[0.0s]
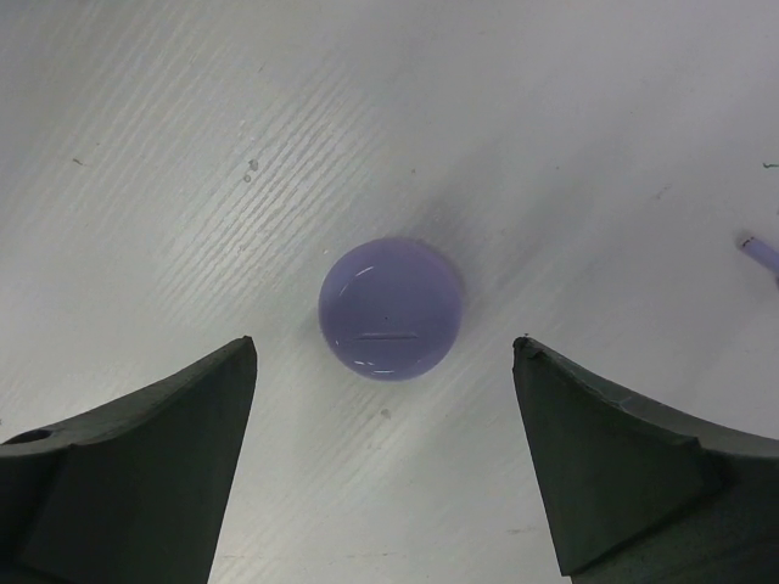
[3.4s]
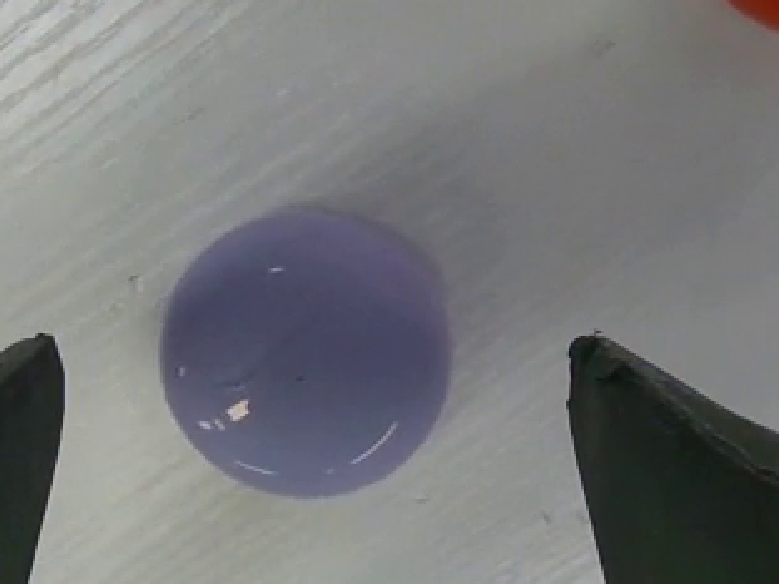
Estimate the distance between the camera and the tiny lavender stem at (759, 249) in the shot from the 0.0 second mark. 0.156 m
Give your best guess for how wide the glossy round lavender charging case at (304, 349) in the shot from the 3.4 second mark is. 0.048 m
